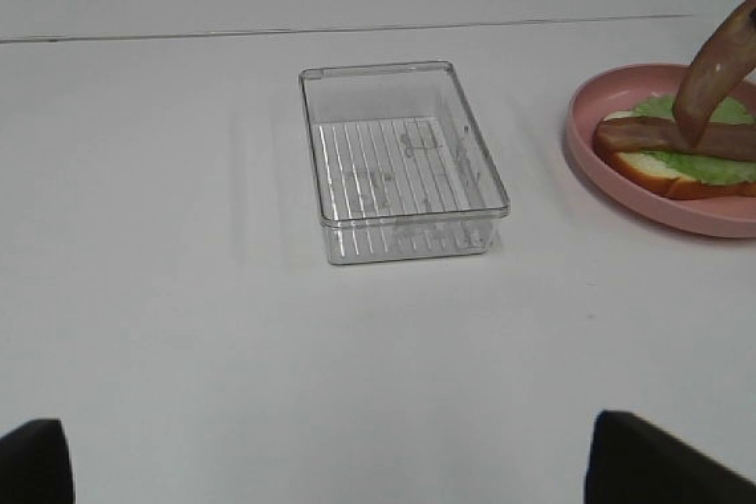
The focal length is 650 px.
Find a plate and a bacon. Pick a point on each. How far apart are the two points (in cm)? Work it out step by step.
Plate: pixel (616, 89), depth: about 59.8 cm
Bacon: pixel (724, 59), depth: about 46.9 cm
Gap across the image: about 2.7 cm
Depth gap = 59.8 - 46.9 = 12.9 cm
Straight-line distance = sqrt(gap across the image^2 + depth gap^2) = sqrt(2.7^2 + 12.9^2) = 13.2 cm
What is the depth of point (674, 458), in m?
0.098
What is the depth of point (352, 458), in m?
0.381
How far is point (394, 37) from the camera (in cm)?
69.1
